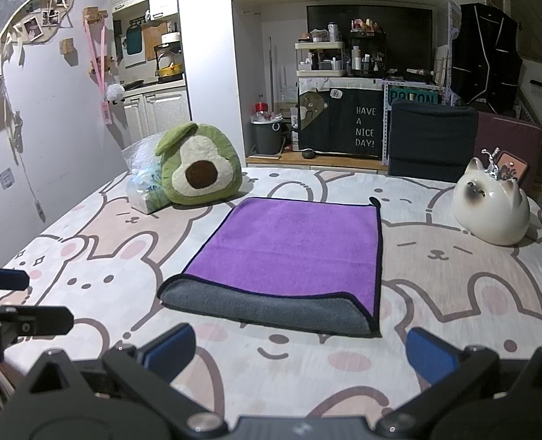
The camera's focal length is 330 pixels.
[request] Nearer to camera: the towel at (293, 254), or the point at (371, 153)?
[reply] towel at (293, 254)
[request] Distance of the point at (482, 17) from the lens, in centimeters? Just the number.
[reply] 140.2
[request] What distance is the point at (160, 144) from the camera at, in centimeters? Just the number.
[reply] 69.1
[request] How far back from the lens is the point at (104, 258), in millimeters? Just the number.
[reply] 568
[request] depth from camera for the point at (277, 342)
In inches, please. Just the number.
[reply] 14.5
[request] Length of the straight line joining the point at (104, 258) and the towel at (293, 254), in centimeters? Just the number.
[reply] 36.3
